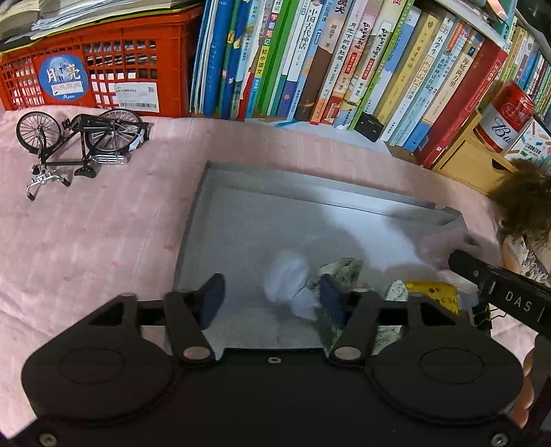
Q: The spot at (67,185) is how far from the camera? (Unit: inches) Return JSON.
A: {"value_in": 8.0}
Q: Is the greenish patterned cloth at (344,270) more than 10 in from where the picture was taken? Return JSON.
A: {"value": false}
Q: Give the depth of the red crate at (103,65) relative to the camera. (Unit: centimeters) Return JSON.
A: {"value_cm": 21.2}
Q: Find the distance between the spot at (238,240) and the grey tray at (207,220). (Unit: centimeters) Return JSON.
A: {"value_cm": 3.3}
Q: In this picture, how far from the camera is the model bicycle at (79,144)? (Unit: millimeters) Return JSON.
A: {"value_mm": 225}
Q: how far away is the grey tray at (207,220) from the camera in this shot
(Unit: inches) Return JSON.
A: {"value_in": 8.6}
